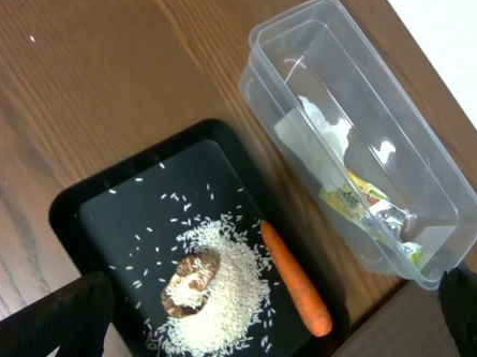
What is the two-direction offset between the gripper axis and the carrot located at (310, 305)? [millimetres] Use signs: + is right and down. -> [+34, +223]
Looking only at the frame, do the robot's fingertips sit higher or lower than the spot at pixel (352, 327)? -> higher
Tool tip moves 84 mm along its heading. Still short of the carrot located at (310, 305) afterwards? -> yep
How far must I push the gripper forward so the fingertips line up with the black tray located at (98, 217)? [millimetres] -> 211
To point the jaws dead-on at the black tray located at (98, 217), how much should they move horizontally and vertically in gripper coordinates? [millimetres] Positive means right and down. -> [-176, +123]
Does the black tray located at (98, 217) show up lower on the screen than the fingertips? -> nope
